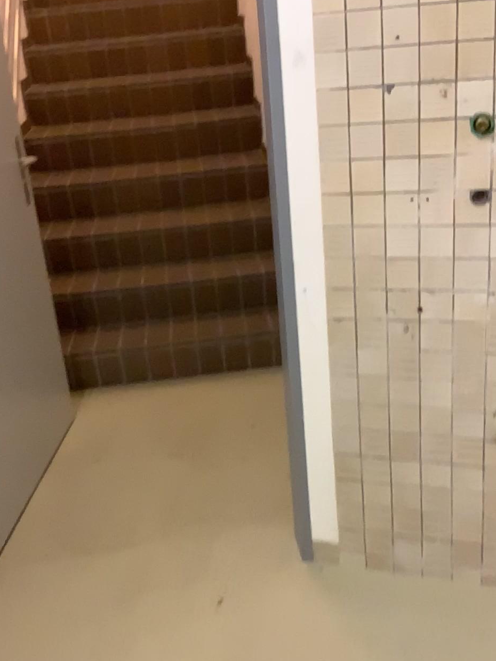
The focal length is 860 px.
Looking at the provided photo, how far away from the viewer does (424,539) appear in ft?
7.14

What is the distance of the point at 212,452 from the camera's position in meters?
3.02

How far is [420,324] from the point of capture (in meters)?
1.96

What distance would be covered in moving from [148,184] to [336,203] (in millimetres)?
2331

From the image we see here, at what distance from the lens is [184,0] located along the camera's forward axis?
4.93m

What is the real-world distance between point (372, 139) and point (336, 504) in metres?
0.94

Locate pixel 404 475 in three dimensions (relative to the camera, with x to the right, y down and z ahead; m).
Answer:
(0.39, 0.36, 2.13)

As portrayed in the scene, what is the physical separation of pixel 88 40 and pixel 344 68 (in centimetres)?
323

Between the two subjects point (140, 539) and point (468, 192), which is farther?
point (140, 539)

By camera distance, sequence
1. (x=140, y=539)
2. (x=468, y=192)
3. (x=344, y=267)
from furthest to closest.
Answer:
(x=140, y=539) → (x=344, y=267) → (x=468, y=192)

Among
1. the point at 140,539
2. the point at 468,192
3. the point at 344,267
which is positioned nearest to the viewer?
the point at 468,192

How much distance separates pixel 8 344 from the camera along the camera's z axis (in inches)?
107

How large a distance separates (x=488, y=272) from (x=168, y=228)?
237cm

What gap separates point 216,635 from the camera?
6.92 feet

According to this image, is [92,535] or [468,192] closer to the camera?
[468,192]

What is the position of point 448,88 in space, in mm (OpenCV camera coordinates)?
(407, -492, 1764)

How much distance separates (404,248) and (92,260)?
2.29m

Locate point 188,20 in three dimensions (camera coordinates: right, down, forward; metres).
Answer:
(-0.33, -1.74, 4.85)

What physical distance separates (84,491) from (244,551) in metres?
0.67

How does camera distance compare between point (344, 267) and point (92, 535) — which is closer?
point (344, 267)

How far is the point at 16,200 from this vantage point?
291 centimetres

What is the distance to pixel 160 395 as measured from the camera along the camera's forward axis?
3.47m

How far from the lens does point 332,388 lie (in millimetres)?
2105
